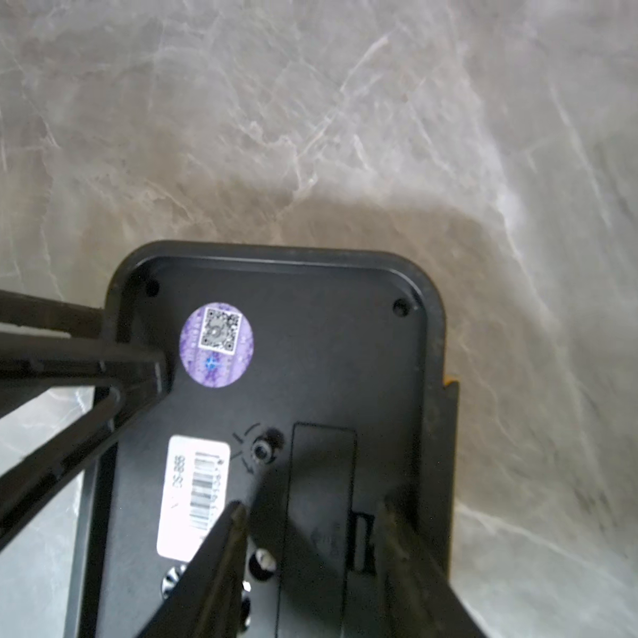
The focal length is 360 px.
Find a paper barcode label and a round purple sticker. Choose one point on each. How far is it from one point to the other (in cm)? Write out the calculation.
Paper barcode label: at (198, 457), depth ≈ 10.5 cm
Round purple sticker: at (216, 340), depth ≈ 10.6 cm
Difference across the image ≈ 3.2 cm
Depth difference = 10.6 − 10.5 = 0.1 cm
Total distance = √(difference across the image² + depth difference²) = √(3.2² + 0.1²) = 3.2 cm
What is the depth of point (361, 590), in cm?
9.4
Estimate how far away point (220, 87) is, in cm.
15.4
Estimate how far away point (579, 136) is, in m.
0.130
